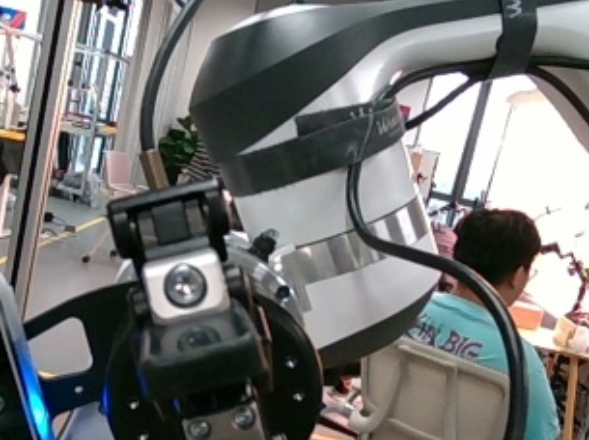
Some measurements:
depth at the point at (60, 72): 127.2 centimeters
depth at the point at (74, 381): 29.0 centimeters
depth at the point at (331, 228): 40.0 centimeters
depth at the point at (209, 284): 22.6 centimeters
